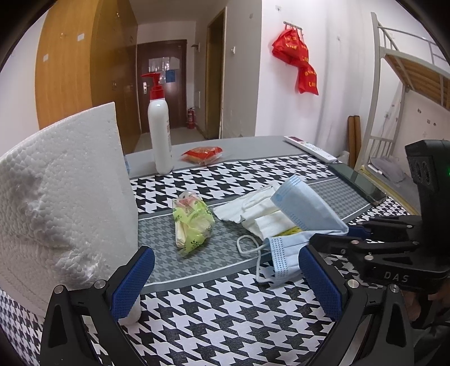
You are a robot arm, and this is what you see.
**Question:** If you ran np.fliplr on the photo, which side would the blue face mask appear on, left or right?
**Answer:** left

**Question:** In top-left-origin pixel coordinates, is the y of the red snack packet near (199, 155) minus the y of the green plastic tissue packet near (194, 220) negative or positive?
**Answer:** negative

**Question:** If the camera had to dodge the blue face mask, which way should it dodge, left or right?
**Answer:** left

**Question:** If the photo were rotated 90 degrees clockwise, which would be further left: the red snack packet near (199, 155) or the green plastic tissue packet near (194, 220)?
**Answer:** the green plastic tissue packet

